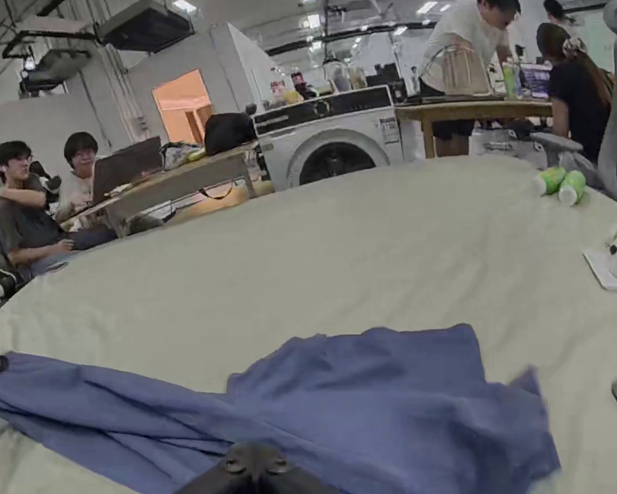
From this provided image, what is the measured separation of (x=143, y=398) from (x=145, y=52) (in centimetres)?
706.7

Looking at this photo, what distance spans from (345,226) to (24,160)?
180.3cm

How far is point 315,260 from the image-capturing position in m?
0.48

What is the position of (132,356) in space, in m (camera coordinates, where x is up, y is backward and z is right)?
(-0.138, -0.339, -0.230)

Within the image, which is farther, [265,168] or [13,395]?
[265,168]

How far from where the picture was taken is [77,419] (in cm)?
21.1

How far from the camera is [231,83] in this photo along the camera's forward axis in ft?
18.10

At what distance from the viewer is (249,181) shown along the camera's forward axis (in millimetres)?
1409

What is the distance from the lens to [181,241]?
79.1 cm

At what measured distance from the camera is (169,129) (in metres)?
5.82

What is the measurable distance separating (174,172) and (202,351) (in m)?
1.01

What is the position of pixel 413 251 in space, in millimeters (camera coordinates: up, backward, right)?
(-2, -440, 152)

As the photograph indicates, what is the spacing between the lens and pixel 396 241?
0.48m

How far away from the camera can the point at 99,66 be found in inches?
179.08

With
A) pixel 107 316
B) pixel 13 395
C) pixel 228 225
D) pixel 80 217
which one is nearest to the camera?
pixel 13 395

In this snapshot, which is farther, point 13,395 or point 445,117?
point 445,117

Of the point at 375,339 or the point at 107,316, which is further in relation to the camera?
the point at 107,316

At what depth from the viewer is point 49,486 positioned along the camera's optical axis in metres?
0.16

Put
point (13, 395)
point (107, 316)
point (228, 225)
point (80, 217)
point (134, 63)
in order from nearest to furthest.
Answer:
point (13, 395)
point (107, 316)
point (228, 225)
point (80, 217)
point (134, 63)

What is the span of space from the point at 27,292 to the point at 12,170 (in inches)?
34.88

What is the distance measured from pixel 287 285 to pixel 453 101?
120.2cm

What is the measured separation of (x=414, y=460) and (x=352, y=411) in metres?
0.06

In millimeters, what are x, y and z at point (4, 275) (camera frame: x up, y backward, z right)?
(-107, -2002, -2934)
